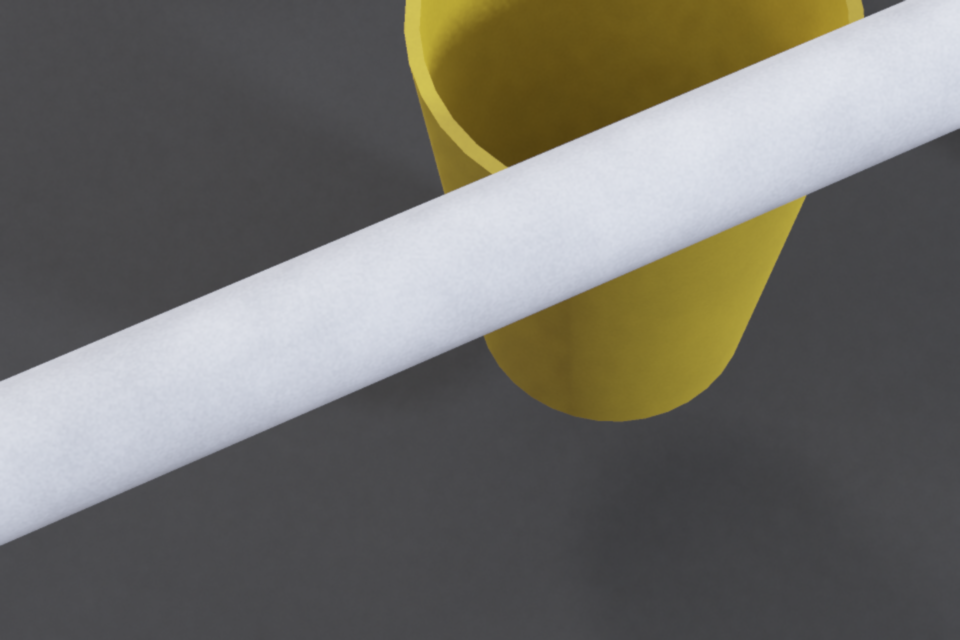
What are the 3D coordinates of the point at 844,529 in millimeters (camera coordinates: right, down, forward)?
(89, 51, 612)

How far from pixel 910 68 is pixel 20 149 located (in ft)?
0.964

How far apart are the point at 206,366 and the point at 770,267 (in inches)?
6.22

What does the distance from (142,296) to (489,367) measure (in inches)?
3.61

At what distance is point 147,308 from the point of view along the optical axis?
64.2 centimetres

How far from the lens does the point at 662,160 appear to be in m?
0.440

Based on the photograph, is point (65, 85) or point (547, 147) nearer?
point (547, 147)

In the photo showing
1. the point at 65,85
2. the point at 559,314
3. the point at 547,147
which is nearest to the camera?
the point at 559,314

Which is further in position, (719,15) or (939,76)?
(719,15)

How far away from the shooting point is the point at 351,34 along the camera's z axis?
682mm

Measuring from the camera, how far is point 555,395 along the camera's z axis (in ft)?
1.868

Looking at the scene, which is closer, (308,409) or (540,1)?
(308,409)

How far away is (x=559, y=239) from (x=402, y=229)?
27mm

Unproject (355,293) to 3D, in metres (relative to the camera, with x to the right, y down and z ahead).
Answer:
(-0.021, -0.005, 0.428)

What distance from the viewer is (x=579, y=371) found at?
549mm

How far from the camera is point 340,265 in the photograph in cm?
43.0

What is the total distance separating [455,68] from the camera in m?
0.528

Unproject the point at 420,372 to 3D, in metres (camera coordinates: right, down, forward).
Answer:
(-0.015, 0.013, 0.633)

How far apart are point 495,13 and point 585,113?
5.2cm

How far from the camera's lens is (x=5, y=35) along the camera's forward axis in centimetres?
68.3

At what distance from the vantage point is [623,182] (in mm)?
438

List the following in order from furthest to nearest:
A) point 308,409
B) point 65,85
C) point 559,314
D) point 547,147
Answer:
point 65,85 → point 547,147 → point 559,314 → point 308,409

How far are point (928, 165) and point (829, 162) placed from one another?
219 millimetres
